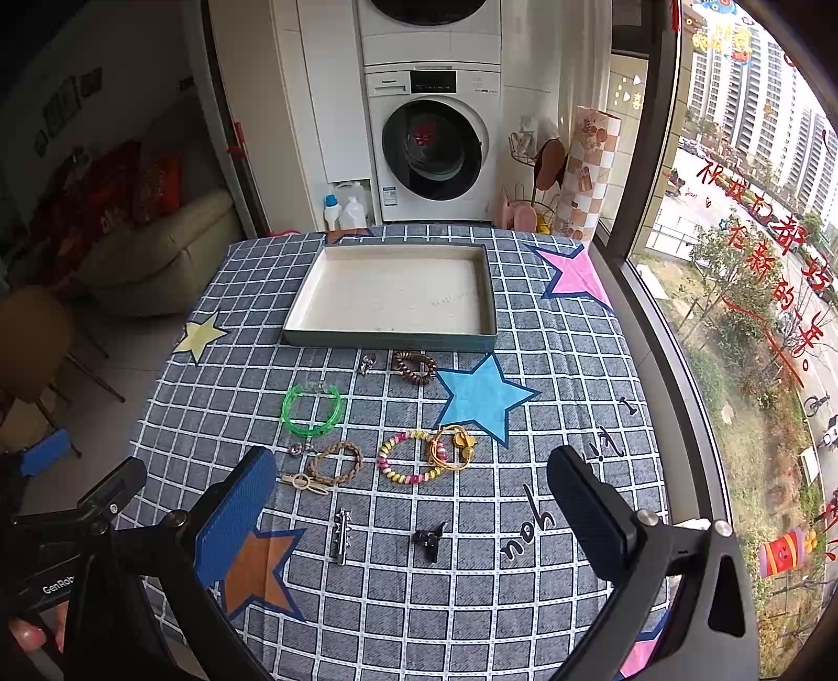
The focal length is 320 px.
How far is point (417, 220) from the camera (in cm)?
164.6
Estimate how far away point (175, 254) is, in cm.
96.9
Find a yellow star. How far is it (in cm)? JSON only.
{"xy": [199, 337], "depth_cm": 48.7}
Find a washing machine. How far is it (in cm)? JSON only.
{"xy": [434, 117], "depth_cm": 105.6}
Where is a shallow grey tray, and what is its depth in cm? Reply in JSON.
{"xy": [406, 296], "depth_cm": 49.6}
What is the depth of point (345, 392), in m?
0.401
